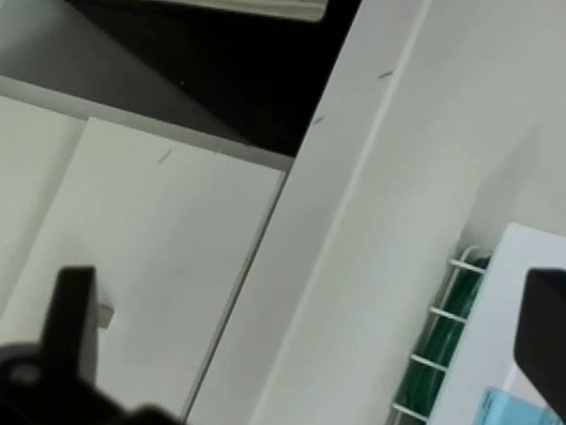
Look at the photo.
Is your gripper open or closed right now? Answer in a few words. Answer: It is open.
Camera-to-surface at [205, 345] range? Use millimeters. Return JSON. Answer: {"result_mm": 433}
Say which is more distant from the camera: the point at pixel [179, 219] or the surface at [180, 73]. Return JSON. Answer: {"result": "surface at [180, 73]"}
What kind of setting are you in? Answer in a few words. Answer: Indoors, by a white cabinet.
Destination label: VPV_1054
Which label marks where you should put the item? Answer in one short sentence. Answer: The item should go to the place labelled VPV_1054.
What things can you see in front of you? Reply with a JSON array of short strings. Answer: ["white cabinet door or drawer front", "small grey handle", "dark open compartment", "white wire rack", "green item in the rack", "white item with a light blue patch", "black gripper fingers"]
